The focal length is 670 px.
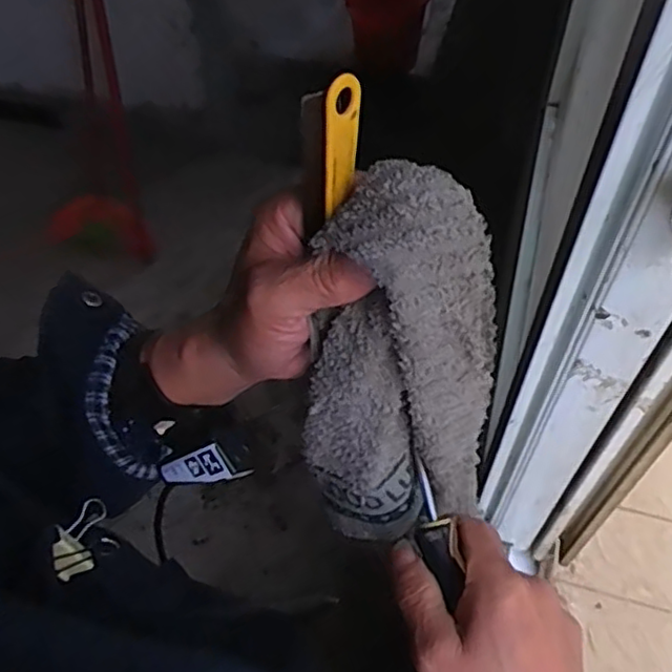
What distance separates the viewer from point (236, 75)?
2.07 metres

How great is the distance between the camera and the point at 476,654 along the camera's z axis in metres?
0.33

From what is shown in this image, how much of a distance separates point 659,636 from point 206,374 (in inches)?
22.40

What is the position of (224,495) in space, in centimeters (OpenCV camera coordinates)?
(-25.9, 36.8, 155.8)

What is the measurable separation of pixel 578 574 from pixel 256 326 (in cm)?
55.0

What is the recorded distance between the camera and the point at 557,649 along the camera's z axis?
13.25 inches

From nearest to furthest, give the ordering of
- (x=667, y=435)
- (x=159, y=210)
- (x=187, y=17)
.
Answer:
(x=667, y=435), (x=187, y=17), (x=159, y=210)

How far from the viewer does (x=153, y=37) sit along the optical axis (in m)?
1.97

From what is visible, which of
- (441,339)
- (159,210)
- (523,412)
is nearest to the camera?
(441,339)

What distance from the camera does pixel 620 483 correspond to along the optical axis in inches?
20.67

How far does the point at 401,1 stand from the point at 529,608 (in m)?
2.27

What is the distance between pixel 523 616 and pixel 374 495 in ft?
0.33

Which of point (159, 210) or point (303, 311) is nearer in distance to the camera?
point (303, 311)

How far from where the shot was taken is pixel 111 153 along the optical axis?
223.9 cm

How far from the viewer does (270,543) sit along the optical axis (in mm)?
1516

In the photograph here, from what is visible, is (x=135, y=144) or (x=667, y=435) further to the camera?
(x=135, y=144)

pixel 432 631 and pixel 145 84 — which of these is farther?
pixel 145 84

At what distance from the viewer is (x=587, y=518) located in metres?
0.59

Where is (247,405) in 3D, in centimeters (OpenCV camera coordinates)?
(-20.7, 16.3, 156.9)

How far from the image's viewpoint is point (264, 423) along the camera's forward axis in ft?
5.19

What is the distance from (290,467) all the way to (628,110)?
137.9 centimetres

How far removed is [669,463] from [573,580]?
0.17 meters

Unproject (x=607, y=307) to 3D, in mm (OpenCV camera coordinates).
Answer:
(154, -16, 382)
